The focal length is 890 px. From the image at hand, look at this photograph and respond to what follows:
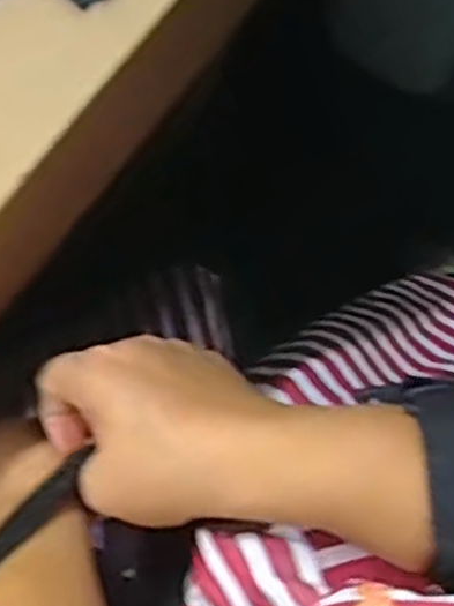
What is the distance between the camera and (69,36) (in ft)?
1.438

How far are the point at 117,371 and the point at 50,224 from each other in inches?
2.84

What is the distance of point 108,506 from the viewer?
0.347 m

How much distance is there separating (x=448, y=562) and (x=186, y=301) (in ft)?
1.147

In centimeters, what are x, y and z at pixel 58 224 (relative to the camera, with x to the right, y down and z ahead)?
(-7.2, -3.4, 38.1)

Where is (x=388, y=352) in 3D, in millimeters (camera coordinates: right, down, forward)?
(105, 32, 577)

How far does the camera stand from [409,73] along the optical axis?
45.79 inches

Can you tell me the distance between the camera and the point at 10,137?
458mm

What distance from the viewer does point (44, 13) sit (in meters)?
0.438

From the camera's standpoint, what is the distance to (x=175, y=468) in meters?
0.333

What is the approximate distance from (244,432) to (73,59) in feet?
0.721

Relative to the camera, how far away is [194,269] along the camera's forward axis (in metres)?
0.636

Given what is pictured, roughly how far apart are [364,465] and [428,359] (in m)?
0.276

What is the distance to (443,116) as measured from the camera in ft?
3.837

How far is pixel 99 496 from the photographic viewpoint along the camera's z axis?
0.347 metres

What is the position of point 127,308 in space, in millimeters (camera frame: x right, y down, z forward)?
(-68, 3, 620)
